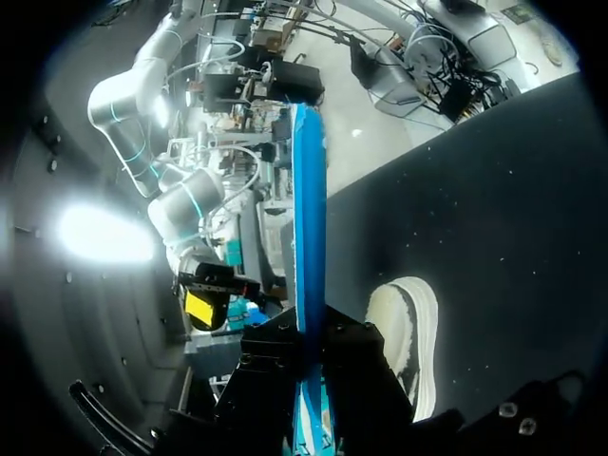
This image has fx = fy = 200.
Please tell me the depth of the surface at (451, 357) as seen from the camera. No need to be exact.
It's about 0.15 m away.
Find the distance between the surface at (425, 331) and the surface at (402, 276). No need to be exact.
Roughly 0.09 m.
Camera-to-surface at (464, 223) range? No need to be exact.
Maybe 0.16 m.
Measure how far the surface at (375, 255) and the surface at (451, 357) are from each other. No need to be exact.
Best guess: 0.20 m.
Does the surface at (425, 331) lie beyond 0.08 m of the camera? Yes or no?
yes
